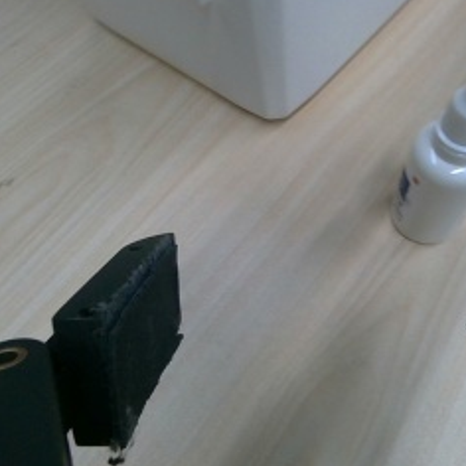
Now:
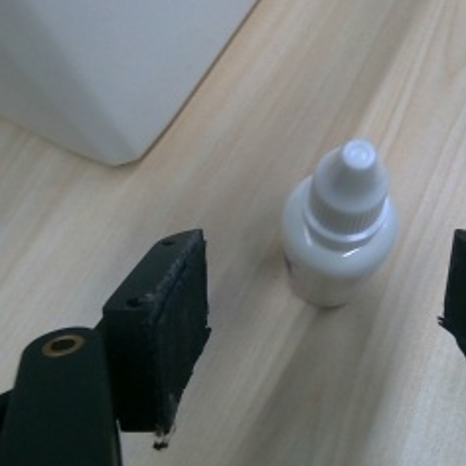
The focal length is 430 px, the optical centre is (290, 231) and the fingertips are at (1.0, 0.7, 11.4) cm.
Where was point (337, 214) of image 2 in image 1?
[465, 123]
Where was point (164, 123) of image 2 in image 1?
[312, 92]
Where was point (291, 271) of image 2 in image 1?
[404, 199]
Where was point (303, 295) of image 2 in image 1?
[403, 230]
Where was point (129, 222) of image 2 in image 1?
[270, 162]
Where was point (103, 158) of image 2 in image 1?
[262, 111]
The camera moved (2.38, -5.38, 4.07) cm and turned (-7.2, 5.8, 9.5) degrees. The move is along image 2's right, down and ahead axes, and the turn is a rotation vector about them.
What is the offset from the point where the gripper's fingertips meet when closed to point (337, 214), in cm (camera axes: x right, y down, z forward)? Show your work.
In image 1: (465, 123)
Lens distortion: small
Corrected for the turn = (465, 123) rotated by (7.2, -5.8, -9.5) degrees = (398, 44)
Parallax in y = 44 - 214 = -170 px
Pixels from centre = 44 - 231 = -187 px
Depth = (focal length * move down - pixels from centre * move ahead) / parallax = (430 * (-5.38) - (-187) * 4.07) / (-170) = (-2313.4 - (-761.09)) / (-170) = -1552.31 / (-170) = 9.1 cm
Right of the camera = (x - centre x) * depth / focal length = (337 - 290) * 9.1 / 430 = 1.0 cm
Down from the camera = (y - centre y) * depth / focal length = (214 - 231) * 9.1 / 430 = -0.4 cm
From the fingertips = (right, down, depth) - fingertips = (1.0, -0.4, 9.1) - (1.0, 0.7, 11.4) = (0.0, -1.1, -2.3) cm
Is that point where the fingertips would close? maybe
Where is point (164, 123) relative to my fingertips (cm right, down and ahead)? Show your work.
In image 1: (312, 92)
Lens distortion: small
Corrected for the turn = (312, 92) rotated by (7.2, -5.8, -9.5) degrees = (239, 31)
Parallax in y = 31 - 123 = -92 px
Pixels from centre = 31 - 231 = -200 px
Depth = (focal length * move down - pixels from centre * move ahead) / parallax = (430 * (-5.38) - (-200) * 4.07) / (-92) = (-2313.4 - (-814)) / (-92) = -1499.4 / (-92) = 16.3 cm
Right of the camera = (x - centre x) * depth / focal length = (164 - 290) * 16.3 / 430 = -4.8 cm
Down from the camera = (y - centre y) * depth / focal length = (123 - 231) * 16.3 / 430 = -4.1 cm
From the fingertips = (right, down, depth) - fingertips = (-4.8, -4.1, 16.3) - (1.0, 0.7, 11.4) = (-5.8, -4.8, 4.9) cm
Is that point where the fingertips would close? no
